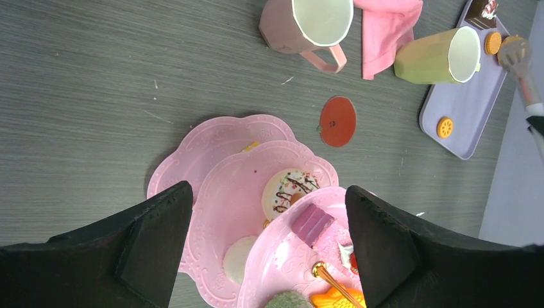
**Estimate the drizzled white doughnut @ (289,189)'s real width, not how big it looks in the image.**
About 31 millimetres.

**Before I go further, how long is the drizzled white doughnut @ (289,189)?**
About 64 millimetres.

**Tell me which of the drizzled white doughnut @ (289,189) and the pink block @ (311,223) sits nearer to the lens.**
The pink block.

